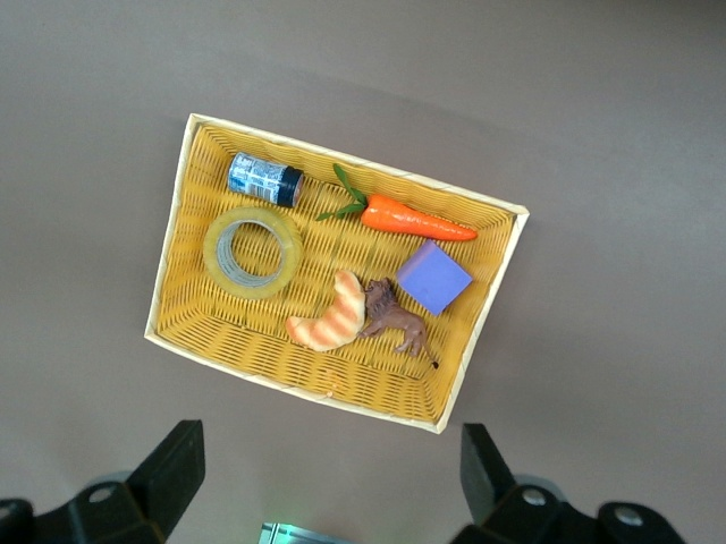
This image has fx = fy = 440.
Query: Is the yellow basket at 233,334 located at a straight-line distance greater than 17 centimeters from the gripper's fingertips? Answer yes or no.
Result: yes
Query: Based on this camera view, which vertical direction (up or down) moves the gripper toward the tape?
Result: up
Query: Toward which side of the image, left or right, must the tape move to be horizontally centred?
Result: right
